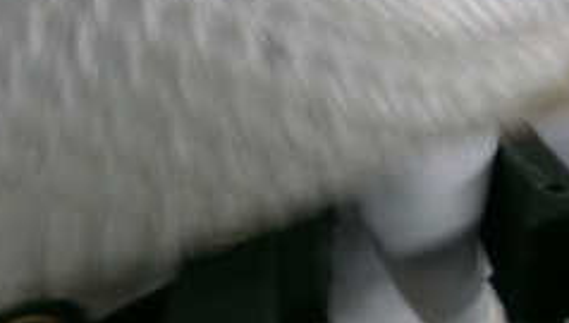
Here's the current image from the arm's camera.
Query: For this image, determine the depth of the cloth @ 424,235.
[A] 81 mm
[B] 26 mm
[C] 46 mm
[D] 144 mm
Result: A
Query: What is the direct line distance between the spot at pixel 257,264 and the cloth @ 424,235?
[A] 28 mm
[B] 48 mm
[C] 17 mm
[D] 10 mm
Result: A
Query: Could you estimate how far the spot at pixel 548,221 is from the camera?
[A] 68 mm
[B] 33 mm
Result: A
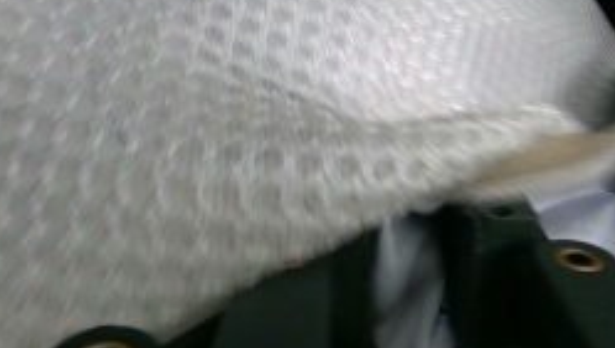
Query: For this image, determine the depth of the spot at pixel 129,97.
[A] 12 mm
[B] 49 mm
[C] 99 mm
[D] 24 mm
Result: C
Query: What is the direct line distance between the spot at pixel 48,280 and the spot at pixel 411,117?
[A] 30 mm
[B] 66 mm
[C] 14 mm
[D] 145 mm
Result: B
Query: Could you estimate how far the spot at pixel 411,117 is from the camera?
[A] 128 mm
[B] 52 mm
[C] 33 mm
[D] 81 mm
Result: D
